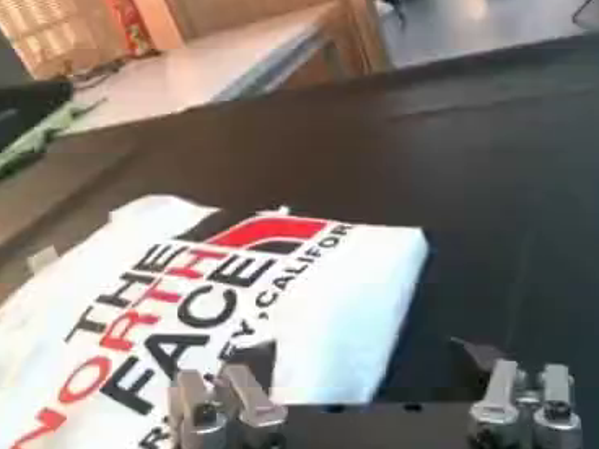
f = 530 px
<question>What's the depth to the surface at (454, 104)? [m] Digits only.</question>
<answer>0.492</answer>
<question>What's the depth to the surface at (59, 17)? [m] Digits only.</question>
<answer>1.988</answer>
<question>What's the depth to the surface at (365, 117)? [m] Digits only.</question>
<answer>0.546</answer>
